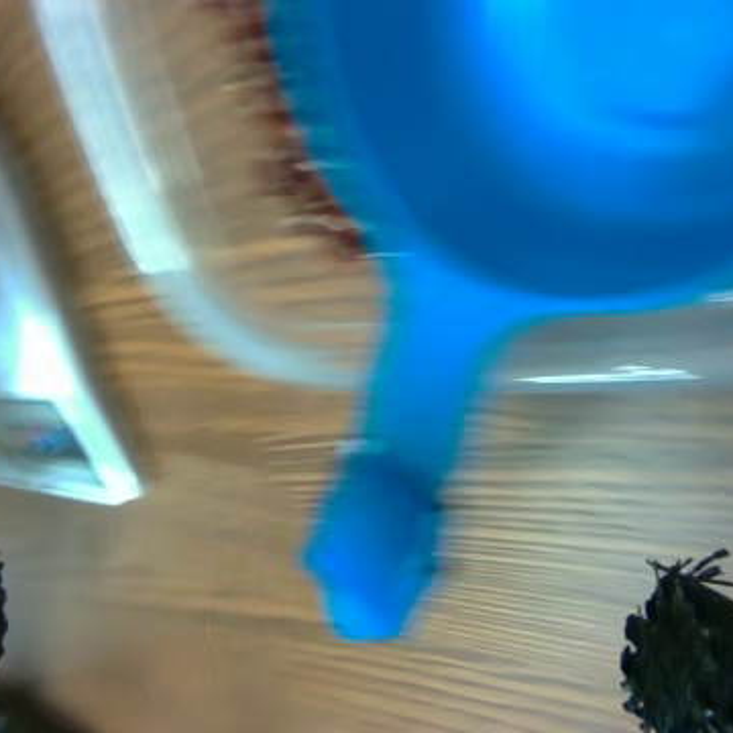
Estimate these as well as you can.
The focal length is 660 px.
please estimate depth for the blue scoop at (603,155)
(Unit: cm) Return JSON. -> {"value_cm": 12.4}
how much do we translate the arm in the plane normal to the approach direction to target the blue scoop at (603,155)
(Unit: cm) Return JSON. Positive means right and down. -> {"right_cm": 5.2, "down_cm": -5.5}
